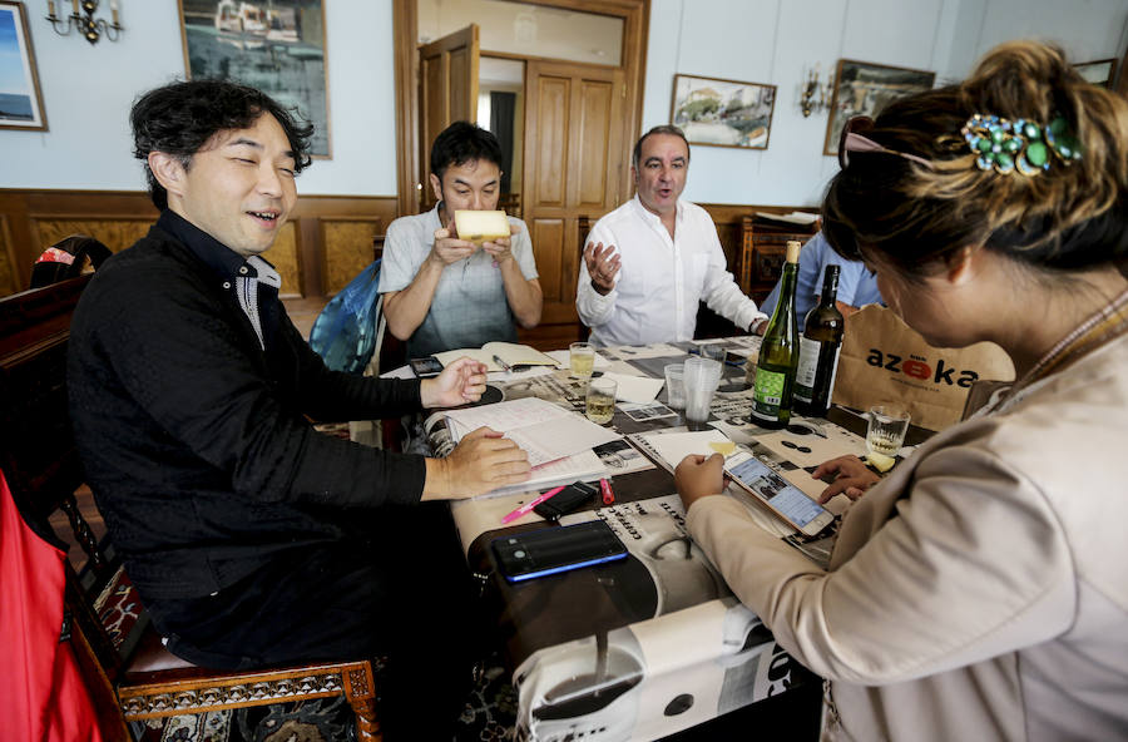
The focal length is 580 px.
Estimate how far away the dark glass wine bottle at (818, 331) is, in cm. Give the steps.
Opposite edges: (835, 264), (807, 416)
True span ≈ 35.8 cm
Span in pixels = √((835 − 807)² + (416 − 264)²) = 155 px
Distance = focal length × true span ÷ span in pixels = 580 × 35.8 ÷ 155 = 134.0 cm
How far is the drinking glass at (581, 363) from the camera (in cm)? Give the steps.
Opposite edges: (582, 342), (582, 379)
True span ≈ 9.6 cm
Span in pixels = 379 − 342 = 37 px
Distance = focal length × true span ÷ span in pixels = 580 × 9.6 ÷ 37 = 150.5 cm
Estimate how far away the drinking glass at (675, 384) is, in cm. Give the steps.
Opposite edges: (674, 363), (675, 410)
True span ≈ 11.0 cm
Span in pixels = √((675 − 674)² + (410 − 363)²) = 47 px
Distance = focal length × true span ÷ span in pixels = 580 × 11.0 ÷ 47 = 135.7 cm
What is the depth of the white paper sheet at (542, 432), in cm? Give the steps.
Opposite edges: (446, 413), (618, 438)
True span ≈ 36.0 cm
Span in pixels = √((618 − 446)² + (438 − 413)²) = 174 px
Distance = focal length × true span ÷ span in pixels = 580 × 36.0 ÷ 174 = 120.0 cm
